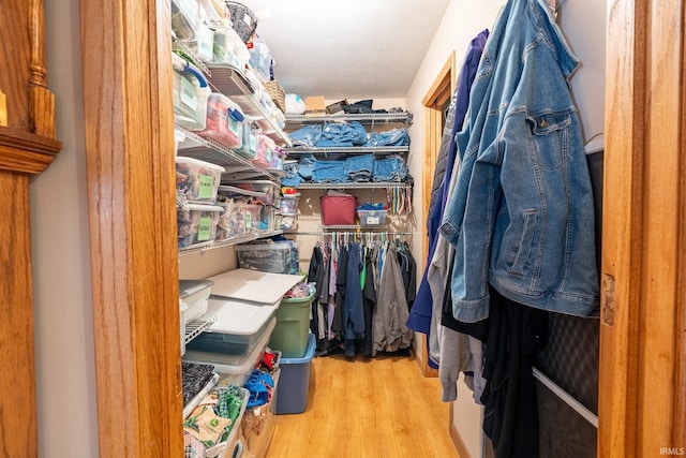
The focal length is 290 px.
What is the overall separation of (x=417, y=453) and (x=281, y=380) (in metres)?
0.88

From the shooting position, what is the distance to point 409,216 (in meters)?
2.89

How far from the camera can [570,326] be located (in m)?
0.78

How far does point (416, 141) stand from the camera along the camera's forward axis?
8.50ft

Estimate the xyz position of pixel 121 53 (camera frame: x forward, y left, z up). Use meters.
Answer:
(0.46, 0.35, 0.28)

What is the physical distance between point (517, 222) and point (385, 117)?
228cm

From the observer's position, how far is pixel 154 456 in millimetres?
518

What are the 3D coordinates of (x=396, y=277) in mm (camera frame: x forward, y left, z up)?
(2553, -468, -426)

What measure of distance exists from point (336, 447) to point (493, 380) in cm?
117

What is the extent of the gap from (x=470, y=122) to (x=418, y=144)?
1700 mm

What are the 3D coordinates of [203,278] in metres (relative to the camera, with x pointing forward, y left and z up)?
(1.59, 0.77, -0.27)

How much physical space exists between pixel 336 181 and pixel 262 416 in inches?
75.7

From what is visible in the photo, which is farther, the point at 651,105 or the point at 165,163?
the point at 165,163

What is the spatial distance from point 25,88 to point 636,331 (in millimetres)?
995

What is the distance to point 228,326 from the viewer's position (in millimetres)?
1120

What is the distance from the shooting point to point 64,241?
480mm

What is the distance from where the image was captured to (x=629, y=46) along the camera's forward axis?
442 millimetres

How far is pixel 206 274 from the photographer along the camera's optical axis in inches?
63.9

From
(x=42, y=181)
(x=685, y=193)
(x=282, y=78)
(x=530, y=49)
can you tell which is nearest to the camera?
(x=685, y=193)

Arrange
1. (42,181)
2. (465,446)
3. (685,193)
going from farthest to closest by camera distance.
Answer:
(465,446)
(42,181)
(685,193)

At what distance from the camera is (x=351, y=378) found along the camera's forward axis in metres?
2.33

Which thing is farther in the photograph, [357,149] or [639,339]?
[357,149]

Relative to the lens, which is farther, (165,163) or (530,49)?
(530,49)
